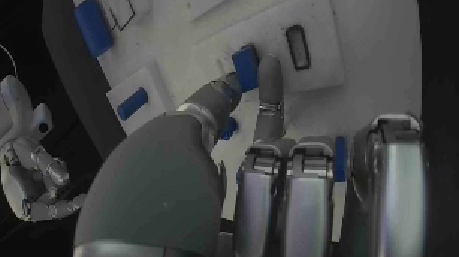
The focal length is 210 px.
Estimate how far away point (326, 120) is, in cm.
14.6
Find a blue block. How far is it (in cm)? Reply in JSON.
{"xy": [90, 20], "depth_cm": 21.7}
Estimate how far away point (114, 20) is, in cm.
20.0
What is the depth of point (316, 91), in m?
0.14
